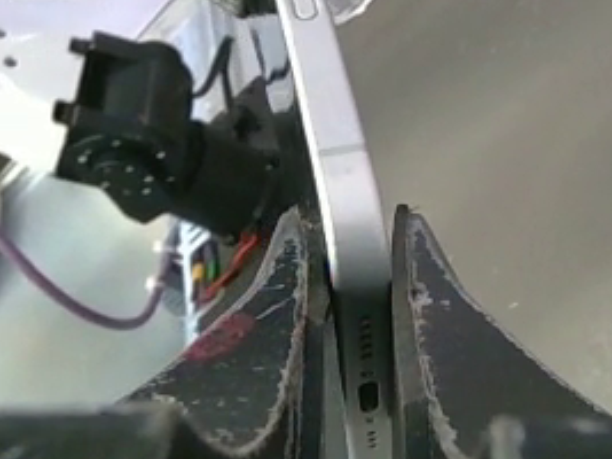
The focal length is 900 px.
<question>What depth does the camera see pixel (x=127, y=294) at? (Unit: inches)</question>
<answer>27.6 in</answer>
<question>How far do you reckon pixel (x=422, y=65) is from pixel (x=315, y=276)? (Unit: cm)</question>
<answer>43.6 cm</answer>
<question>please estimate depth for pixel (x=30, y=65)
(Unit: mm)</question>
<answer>495 mm</answer>
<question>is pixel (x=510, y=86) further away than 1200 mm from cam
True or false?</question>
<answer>false</answer>
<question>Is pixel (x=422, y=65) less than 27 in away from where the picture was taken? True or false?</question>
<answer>true</answer>
